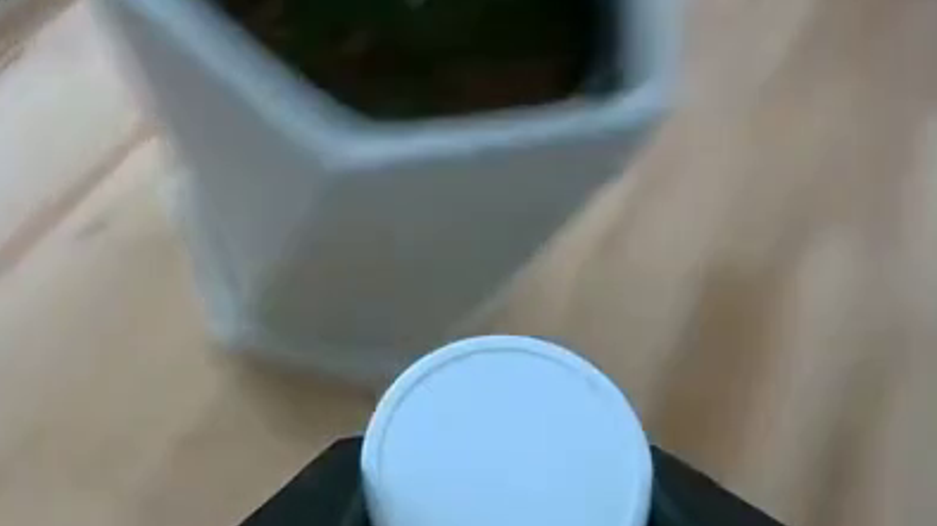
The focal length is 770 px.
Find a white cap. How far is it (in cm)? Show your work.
Pixel: (510, 472)
Opposite edges: (372, 520), (650, 466)
Apparent span = √((650 − 372)² + (520 − 466)²) = 283 px
Real span ≈ 3.3 cm
Depth = focal length × real span / apparent span = 770 × 3.3 / 283 = 9.0 cm
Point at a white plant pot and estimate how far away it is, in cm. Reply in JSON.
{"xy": [362, 222], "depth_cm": 16.8}
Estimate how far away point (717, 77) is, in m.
0.37
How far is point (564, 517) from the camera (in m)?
0.09
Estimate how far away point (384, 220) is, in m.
0.17
